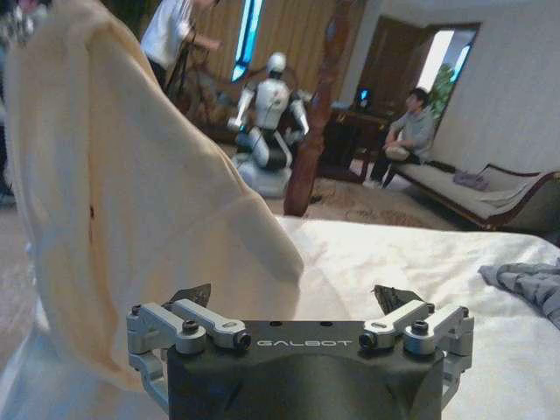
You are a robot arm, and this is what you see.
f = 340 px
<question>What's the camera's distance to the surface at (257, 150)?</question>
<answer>Approximately 113.9 in.</answer>
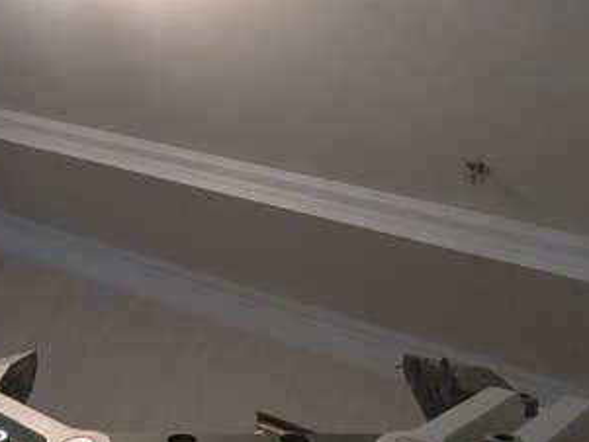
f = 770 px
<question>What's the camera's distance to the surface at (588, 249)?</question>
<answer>Approximately 114.6 in.</answer>
